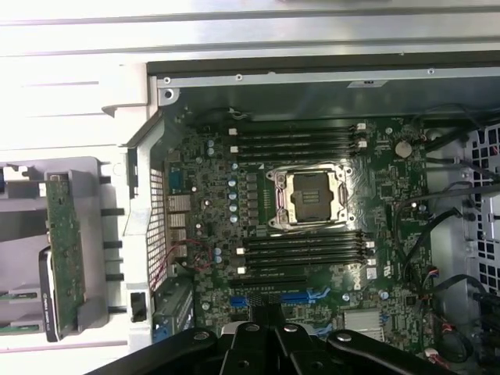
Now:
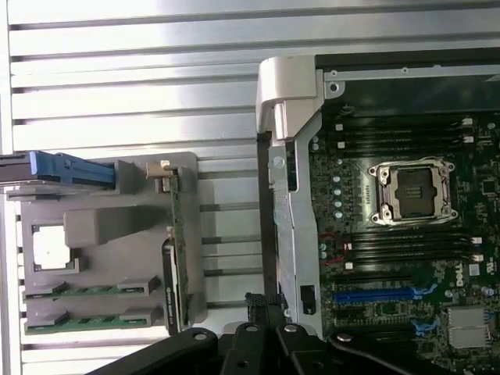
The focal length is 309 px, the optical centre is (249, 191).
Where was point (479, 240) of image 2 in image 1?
[371, 244]
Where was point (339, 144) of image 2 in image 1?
[232, 148]
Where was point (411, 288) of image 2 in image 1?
[307, 292]
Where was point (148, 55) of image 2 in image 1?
[51, 57]
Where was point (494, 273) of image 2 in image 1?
[391, 276]
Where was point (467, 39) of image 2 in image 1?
[370, 45]
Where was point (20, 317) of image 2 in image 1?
out of view
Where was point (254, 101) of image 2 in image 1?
hidden
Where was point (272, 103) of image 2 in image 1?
[111, 110]
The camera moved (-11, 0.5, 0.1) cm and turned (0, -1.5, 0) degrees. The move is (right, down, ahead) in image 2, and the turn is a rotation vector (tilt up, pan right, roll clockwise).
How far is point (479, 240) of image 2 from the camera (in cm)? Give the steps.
In image 1: (371, 244)
Lens distortion: small
With the camera's turn undone = (371, 244) rotated by (0, 1.5, 0) degrees = (380, 245)
Shift in x = 380 − 479 = -99 px
Pixels from centre = 380 − 249 = 131 px
Depth = (focal length × move right − pixels from centre × move ahead) ÷ shift = (309 × (-11) − 131 × 0.1) ÷ (-99) = (-3399 − 13.1) ÷ (-99) = -3412.1 ÷ (-99) = 34.5 cm
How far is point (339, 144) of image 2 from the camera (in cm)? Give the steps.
In image 1: (232, 148)
Lens distortion: small
With the camera's turn undone = (232, 148) rotated by (0, 1.5, 0) degrees = (240, 148)
Shift in x = 240 − 339 = -99 px
Pixels from centre = 240 − 249 = -9 px
Depth = (focal length × move right − pixels from centre × move ahead) ÷ shift = (309 × (-11) − (-9) × 0.1) ÷ (-99) = (-3399 − (-0.9)) ÷ (-99) = -3398.1 ÷ (-99) = 34.3 cm
